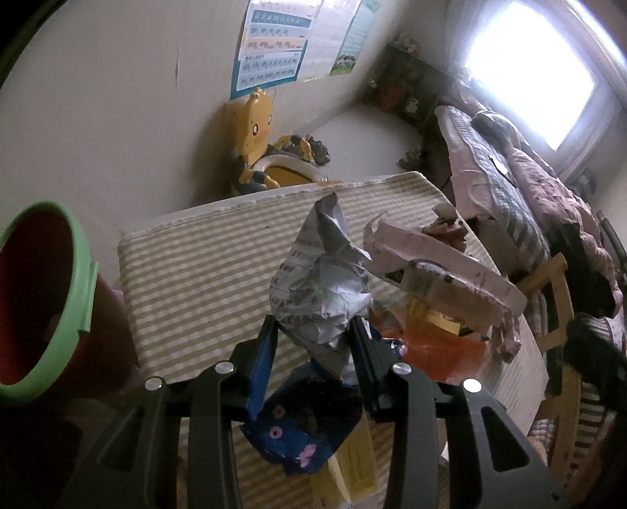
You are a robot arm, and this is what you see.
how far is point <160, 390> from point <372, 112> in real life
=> Approximately 2346 millimetres.
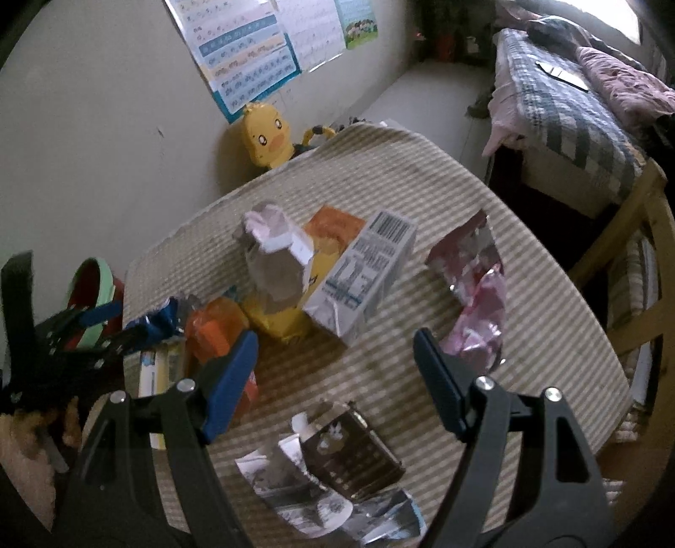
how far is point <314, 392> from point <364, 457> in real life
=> Approximately 74 millimetres.
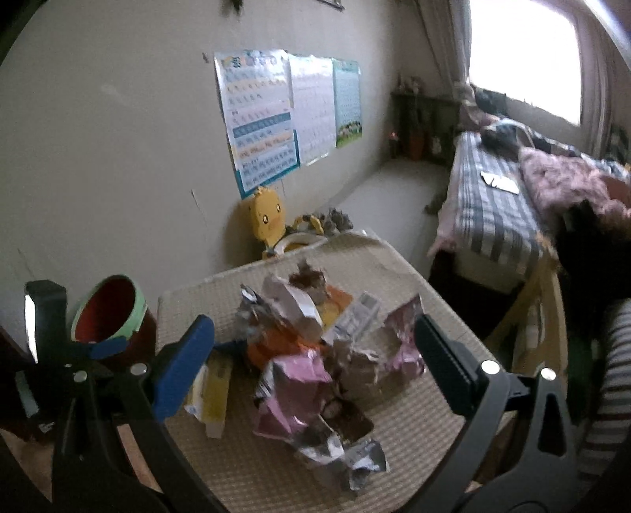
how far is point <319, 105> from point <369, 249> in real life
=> Approximately 967 millimetres.
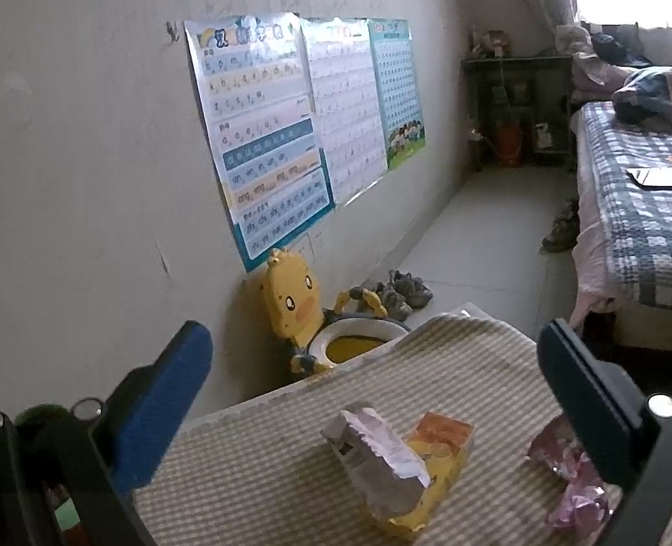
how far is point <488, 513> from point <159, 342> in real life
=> Approximately 673 millimetres.
